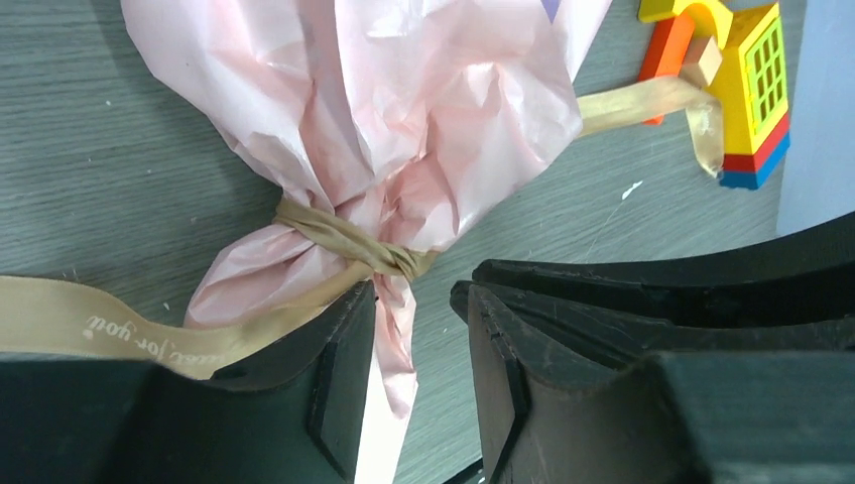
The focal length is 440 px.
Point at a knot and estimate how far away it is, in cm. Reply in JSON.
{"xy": [393, 261], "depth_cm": 16.3}
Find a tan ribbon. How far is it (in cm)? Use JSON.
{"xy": [64, 318], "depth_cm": 15.1}
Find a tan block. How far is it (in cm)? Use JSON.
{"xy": [702, 61], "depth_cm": 30.5}
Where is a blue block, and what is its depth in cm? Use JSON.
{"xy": [734, 178], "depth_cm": 38.8}
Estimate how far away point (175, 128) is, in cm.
16.5
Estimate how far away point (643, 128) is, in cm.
32.6
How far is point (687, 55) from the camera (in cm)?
31.0
